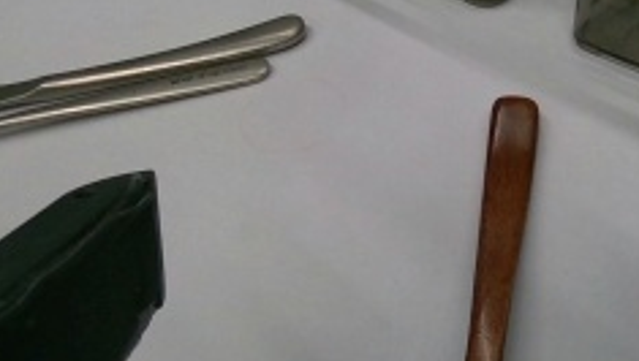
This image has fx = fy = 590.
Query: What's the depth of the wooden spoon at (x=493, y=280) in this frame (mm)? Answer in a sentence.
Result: Relative to the camera, the wooden spoon at (x=493, y=280) sits at a depth of 151 millimetres.
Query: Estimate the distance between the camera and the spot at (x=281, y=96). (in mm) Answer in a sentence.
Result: The spot at (x=281, y=96) has a depth from the camera of 225 millimetres.
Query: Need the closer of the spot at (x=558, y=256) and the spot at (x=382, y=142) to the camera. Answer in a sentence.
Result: Comparing how far the spot at (x=558, y=256) and the spot at (x=382, y=142) are from the camera, the nearer is the spot at (x=558, y=256).
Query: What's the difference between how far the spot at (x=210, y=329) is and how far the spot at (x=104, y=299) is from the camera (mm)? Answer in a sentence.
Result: With the spot at (x=104, y=299) set to zero depth, the spot at (x=210, y=329) sits at 91 millimetres.
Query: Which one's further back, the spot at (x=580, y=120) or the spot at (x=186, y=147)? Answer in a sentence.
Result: Of the spot at (x=580, y=120) and the spot at (x=186, y=147), the more remote from the camera is the spot at (x=186, y=147).
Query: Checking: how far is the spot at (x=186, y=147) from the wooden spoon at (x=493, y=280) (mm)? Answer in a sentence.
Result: The actual distance between the spot at (x=186, y=147) and the wooden spoon at (x=493, y=280) is close to 119 millimetres.
